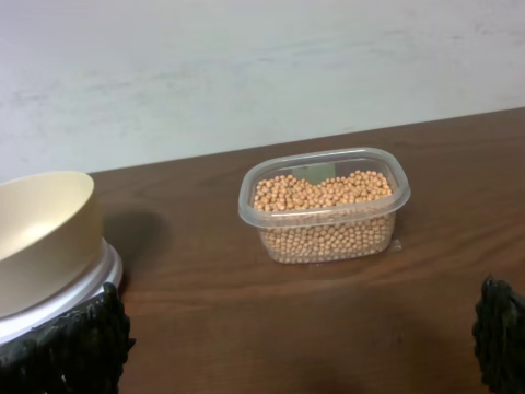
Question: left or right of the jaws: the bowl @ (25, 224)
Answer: left

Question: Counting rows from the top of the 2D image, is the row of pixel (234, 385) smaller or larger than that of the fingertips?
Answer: larger

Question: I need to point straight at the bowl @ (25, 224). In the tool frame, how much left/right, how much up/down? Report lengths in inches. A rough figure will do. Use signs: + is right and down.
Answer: (-11, 4)

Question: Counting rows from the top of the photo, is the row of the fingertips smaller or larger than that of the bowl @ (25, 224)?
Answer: larger

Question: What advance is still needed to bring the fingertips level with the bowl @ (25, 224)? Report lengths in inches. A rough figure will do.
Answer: 10

